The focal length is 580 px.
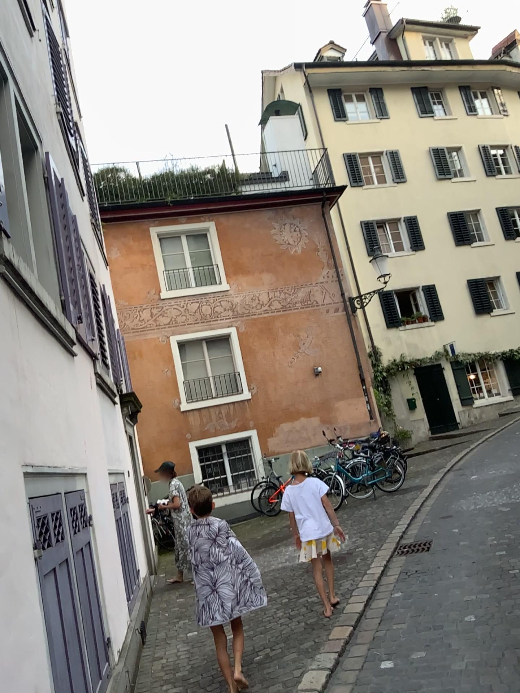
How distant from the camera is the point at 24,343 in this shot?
2.62 meters

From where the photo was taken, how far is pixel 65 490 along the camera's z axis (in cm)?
308

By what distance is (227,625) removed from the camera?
3576mm

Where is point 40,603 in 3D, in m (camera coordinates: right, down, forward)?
(-0.86, 1.01, 2.26)

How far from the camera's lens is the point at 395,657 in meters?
3.59

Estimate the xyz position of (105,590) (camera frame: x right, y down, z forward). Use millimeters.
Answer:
(-1080, 1709, 4027)

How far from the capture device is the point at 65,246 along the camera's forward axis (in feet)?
14.2

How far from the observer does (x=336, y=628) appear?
4211 mm

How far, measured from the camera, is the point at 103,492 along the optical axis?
15.5ft

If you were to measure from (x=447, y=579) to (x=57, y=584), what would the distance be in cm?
329

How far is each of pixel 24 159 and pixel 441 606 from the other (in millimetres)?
4216

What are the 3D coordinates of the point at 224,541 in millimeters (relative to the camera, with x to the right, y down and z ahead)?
(-229, 1248, 3670)

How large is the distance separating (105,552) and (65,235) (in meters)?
2.39

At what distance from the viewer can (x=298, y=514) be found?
473cm

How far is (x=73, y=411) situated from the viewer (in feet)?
12.2
